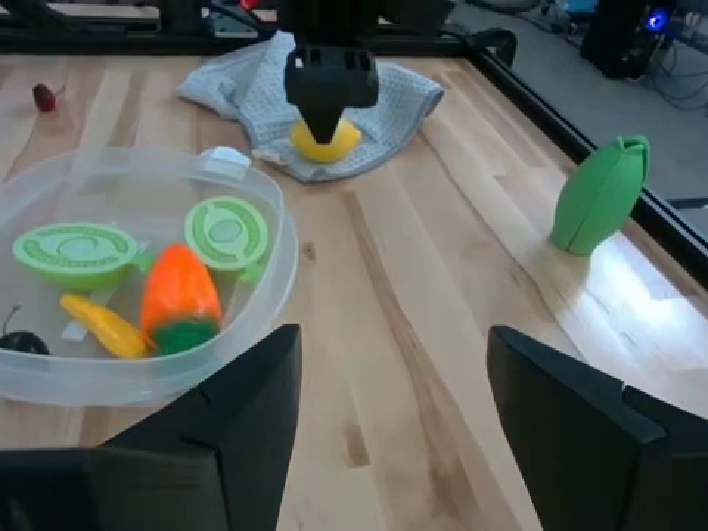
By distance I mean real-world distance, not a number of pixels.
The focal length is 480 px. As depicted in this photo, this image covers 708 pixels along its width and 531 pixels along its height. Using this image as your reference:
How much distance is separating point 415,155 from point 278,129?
12.9 centimetres

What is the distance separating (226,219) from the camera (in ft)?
1.014

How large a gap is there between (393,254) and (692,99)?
3.634m

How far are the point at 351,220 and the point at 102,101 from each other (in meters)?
0.297

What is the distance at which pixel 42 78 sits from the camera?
50.0cm

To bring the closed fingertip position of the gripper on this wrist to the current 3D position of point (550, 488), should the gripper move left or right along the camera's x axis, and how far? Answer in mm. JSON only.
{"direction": "right", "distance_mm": 21}

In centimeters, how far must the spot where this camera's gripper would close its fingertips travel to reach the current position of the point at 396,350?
17.9

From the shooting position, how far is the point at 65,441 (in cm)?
22.8

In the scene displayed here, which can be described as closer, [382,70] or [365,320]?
[365,320]

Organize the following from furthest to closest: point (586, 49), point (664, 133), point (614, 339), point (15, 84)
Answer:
point (586, 49)
point (664, 133)
point (15, 84)
point (614, 339)

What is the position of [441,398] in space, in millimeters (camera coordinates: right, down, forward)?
(48, 73, 263)

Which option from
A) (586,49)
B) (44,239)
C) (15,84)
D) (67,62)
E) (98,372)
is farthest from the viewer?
(586,49)

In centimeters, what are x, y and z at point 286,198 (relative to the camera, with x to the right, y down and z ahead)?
(-5.3, -5.3, 38.5)

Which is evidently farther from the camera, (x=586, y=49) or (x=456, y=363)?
(x=586, y=49)

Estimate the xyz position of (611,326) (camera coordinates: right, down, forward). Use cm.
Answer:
(17.0, 4.0, 31.5)

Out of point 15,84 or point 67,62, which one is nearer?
point 15,84

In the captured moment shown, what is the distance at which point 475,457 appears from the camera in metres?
0.240

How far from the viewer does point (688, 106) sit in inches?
117.40

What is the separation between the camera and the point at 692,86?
316.7cm

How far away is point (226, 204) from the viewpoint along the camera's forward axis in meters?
0.317

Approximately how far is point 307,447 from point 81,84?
45.8 cm

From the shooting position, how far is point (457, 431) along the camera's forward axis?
250 millimetres

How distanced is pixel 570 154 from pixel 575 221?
16.1 cm

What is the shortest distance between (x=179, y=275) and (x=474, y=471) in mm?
179

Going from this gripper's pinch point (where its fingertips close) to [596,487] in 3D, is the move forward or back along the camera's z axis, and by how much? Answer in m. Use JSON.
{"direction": "back", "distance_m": 0.041}

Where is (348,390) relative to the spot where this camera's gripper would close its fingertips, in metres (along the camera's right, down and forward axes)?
(-0.015, 0.049, 0.153)

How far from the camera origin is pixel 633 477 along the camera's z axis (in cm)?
6.0
